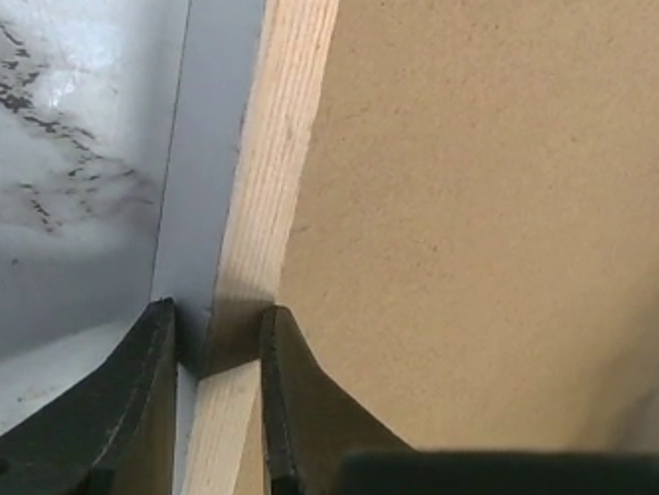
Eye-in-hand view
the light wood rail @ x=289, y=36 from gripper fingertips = 6 centimetres
